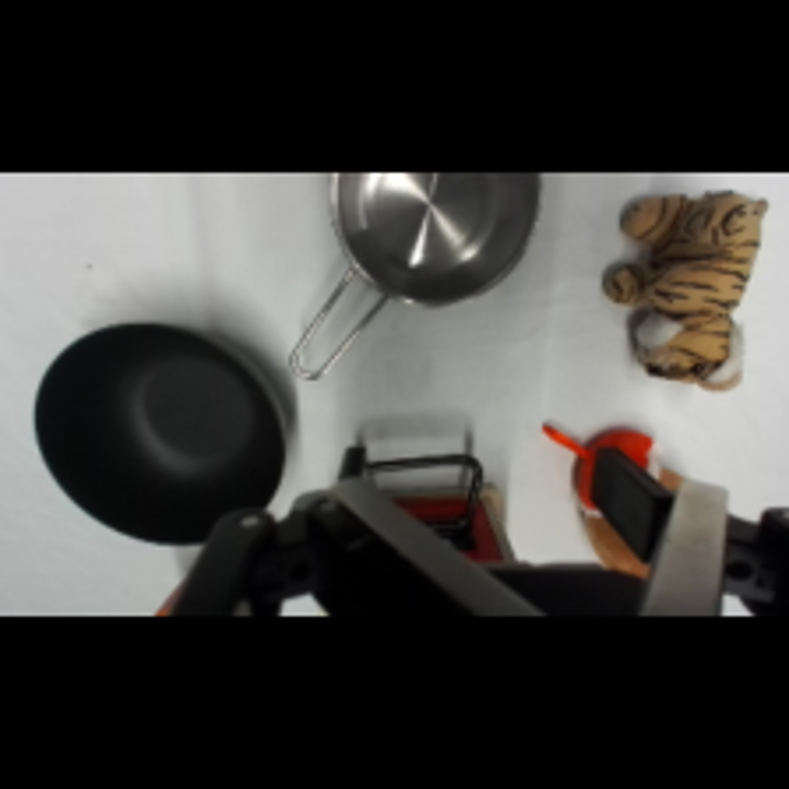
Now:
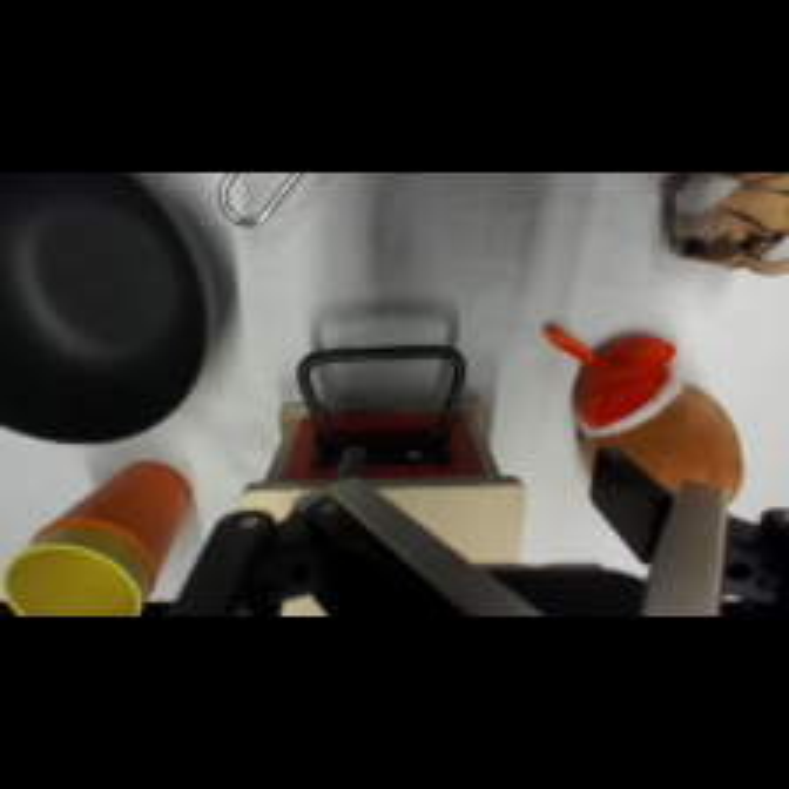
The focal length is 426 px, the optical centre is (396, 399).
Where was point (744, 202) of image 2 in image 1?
[687, 341]
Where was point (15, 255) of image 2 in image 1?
[131, 397]
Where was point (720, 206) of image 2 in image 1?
[669, 344]
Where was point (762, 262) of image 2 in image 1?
[708, 382]
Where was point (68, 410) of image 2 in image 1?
[170, 516]
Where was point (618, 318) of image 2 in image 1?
[603, 416]
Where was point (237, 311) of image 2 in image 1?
[297, 427]
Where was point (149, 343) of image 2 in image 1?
[228, 455]
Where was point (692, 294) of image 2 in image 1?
[662, 395]
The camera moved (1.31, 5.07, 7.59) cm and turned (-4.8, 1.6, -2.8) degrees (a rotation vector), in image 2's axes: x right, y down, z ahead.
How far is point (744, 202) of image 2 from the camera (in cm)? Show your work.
Match in image 1: (687, 341)
Lens distortion: small
Without the rotation = (687, 341) rotated by (4.8, -1.6, 2.8) degrees = (677, 320)
Shift in y = 320 − 202 = 118 px
Pixels from centre = 320 − 399 = -79 px
Depth = (focal length × move down − pixels from centre × move ahead) ÷ shift = (426 × 5.07 − (-79) × 7.59) ÷ 118 = (2159.82 − (-599.61)) ÷ 118 = 2759.43 ÷ 118 = 23.4 cm
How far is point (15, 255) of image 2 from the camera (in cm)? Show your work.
Match in image 1: (131, 397)
Lens distortion: small
Without the rotation = (131, 397) rotated by (4.8, -1.6, 2.8) degrees = (114, 347)
Shift in x = 114 − 15 = 99 px
Pixels from centre = 114 − 396 = -282 px
Depth = (focal length × move right − pixels from centre × move ahead) ÷ shift = (426 × 1.31 − (-282) × 7.59) ÷ 99 = (558.06 − (-2140.38)) ÷ 99 = 2698.44 ÷ 99 = 27.3 cm
